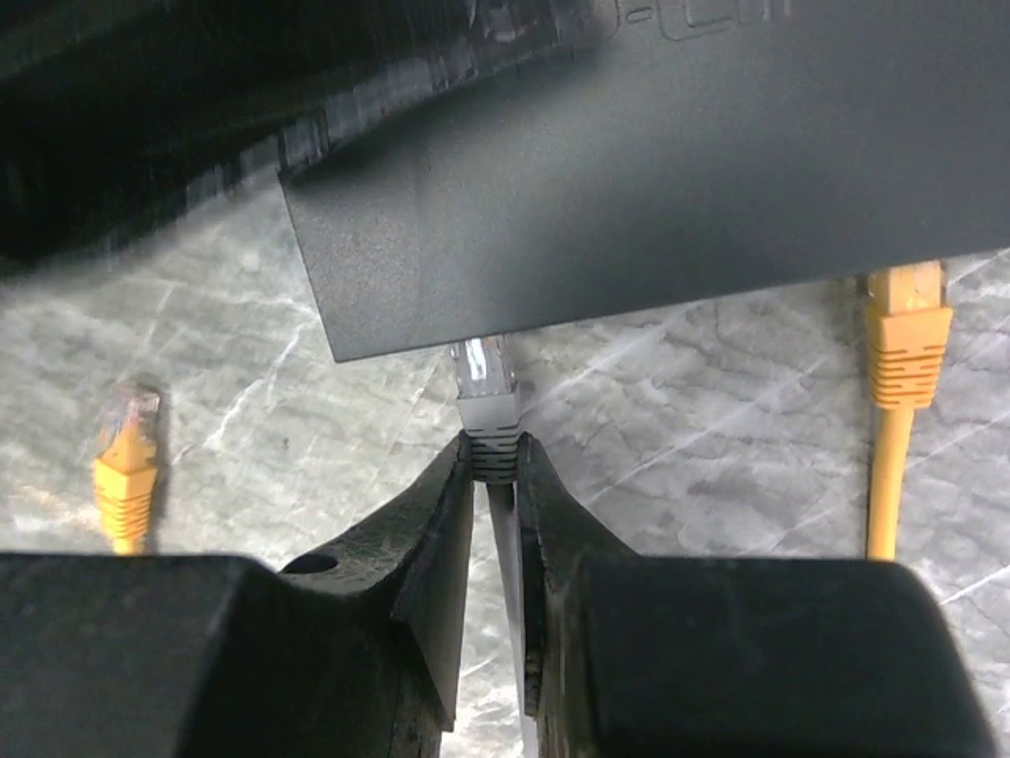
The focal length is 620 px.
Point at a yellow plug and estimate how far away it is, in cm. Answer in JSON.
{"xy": [128, 458], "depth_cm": 16.6}
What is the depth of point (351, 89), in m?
0.085
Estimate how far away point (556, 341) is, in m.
0.147
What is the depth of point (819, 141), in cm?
10.5
